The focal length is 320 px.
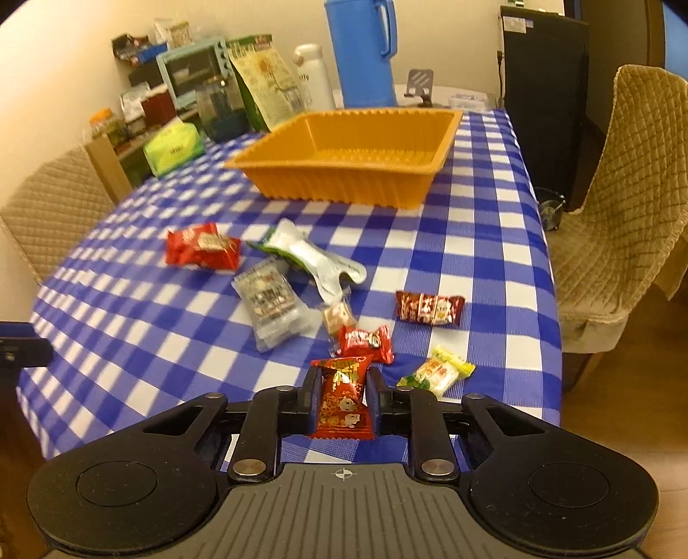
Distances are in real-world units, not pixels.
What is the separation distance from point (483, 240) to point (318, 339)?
0.18 metres

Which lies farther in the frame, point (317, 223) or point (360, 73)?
point (360, 73)

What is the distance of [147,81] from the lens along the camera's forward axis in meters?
1.00

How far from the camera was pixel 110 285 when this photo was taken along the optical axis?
14.00 inches

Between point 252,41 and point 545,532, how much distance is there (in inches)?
35.50

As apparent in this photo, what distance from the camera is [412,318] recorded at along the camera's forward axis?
230mm

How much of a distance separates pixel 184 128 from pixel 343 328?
68.5 centimetres

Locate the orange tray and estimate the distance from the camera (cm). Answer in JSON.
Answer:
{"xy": [275, 172], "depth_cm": 36.1}

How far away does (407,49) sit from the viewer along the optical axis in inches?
40.08

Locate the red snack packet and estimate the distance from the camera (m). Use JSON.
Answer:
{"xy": [343, 398], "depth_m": 0.130}

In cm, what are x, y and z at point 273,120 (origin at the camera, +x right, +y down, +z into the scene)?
(-16.3, -41.6, 66.2)

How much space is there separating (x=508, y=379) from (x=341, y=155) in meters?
0.41

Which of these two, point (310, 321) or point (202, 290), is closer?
point (310, 321)

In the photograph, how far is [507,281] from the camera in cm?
24.7

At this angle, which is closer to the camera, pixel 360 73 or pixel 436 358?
pixel 436 358

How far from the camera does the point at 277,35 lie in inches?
44.20

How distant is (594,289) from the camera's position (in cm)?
59.4

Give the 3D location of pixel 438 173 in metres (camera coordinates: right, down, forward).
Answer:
(0.125, -0.162, 0.387)

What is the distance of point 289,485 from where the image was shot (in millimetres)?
52
